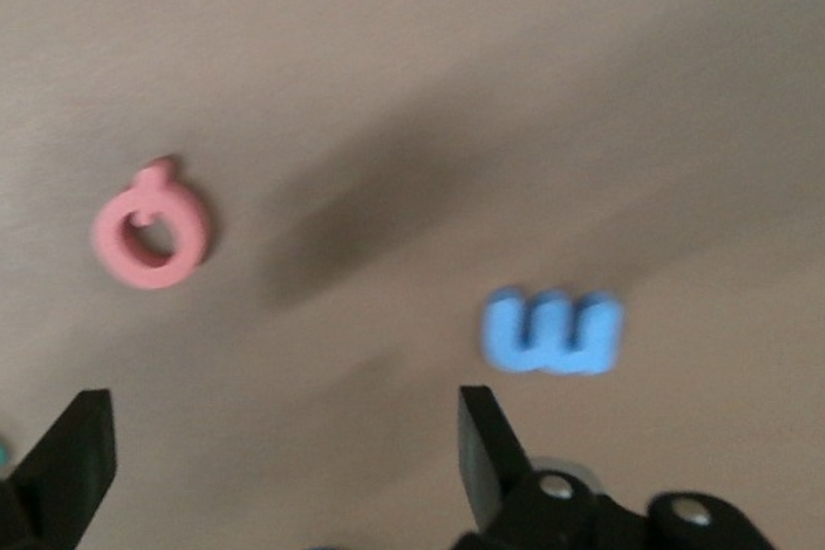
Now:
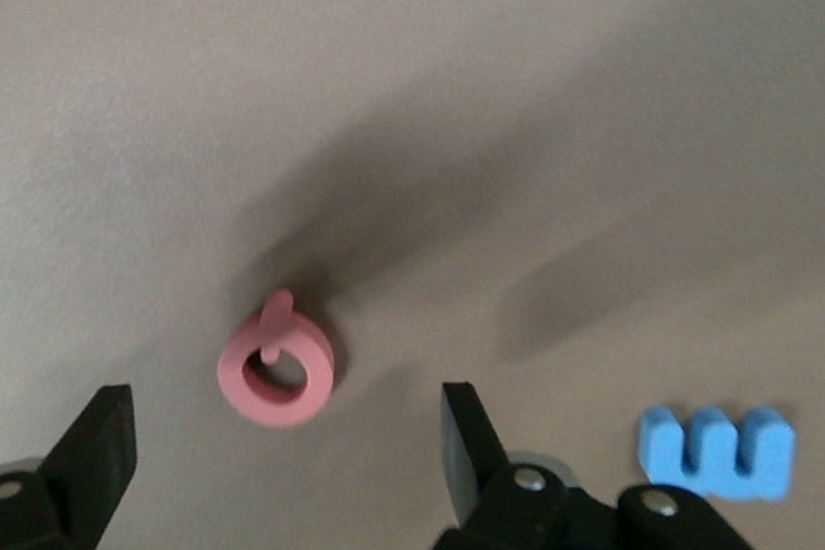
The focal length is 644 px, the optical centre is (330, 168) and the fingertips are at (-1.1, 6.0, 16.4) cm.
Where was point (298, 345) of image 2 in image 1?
[174, 212]
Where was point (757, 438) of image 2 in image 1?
[590, 316]
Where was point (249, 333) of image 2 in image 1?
[128, 197]
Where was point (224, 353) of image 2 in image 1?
[102, 215]
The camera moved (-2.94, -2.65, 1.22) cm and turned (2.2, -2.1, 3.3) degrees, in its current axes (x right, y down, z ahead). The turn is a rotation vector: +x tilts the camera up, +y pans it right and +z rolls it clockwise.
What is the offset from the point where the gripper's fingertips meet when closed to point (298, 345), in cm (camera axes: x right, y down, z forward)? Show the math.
Same point in image 1: (174, 212)
Lens distortion: small
Corrected for the turn = (174, 212) rotated by (-2.2, 2.1, -3.3) degrees = (202, 245)
Parallax in y = 245 - 345 = -100 px
Pixels from centre = 245 - 168 = 77 px
Depth = (focal length · move down - pixels from centre · move ahead) / parallax = (644 · (-2.65) - 77 · 1.22) / (-100) = (-1706.6 - 93.94) / (-100) = -1800.54 / (-100) = 18.0 cm
Right of the camera = (x - centre x) · depth / focal length = (298 - 330) · 18.0 / 644 = -0.9 cm
Down from the camera = (y - centre y) · depth / focal length = (345 - 168) · 18.0 / 644 = 4.9 cm
Offset = (right, down, depth) - fingertips = (-0.9, 4.9, 18.0) - (-1.1, 6.0, 16.4) = (0.2, -1.1, 1.6) cm
Between the fingers? no
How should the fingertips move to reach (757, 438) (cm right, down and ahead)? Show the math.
Same point in image 1: (590, 316)
Lens distortion: small
Corrected for the turn = (590, 316) rotated by (-2.2, 2.1, -3.3) degrees = (630, 329)
Parallax in x = 630 - 757 = -127 px
Pixels from centre = 630 - 330 = 300 px
Depth = (focal length · move right - pixels from centre · move ahead) / parallax = (644 · (-2.94) - 300 · 1.22) / (-127) = (-1893.36 - 366) / (-127) = -2259.36 / (-127) = 17.8 cm
Right of the camera ≈ 12.0 cm
Down from the camera ≈ 7.6 cm
Offset = (right, down, depth) - fingertips = (12.0, 7.6, 17.8) - (-1.1, 6.0, 16.4) = (13.1, 1.6, 1.4) cm
Between the fingers? no
